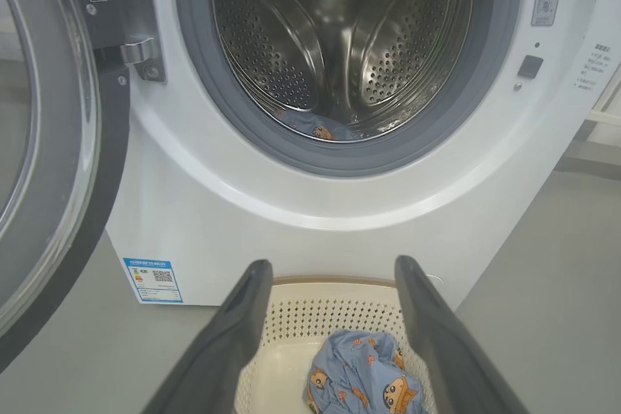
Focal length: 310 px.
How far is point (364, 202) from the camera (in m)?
0.434
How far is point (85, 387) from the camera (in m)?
0.425
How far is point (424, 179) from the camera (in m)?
0.416
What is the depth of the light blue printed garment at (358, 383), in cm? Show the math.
Physical size ≈ 15.4 cm
Endpoints: (306, 389), (414, 378)
Apparent size = sqrt((414 - 306)^2 + (389 - 378)^2) = 109 px
Depth = focal length * physical size / apparent size = 310 * 15.4 / 109 = 43.8 cm
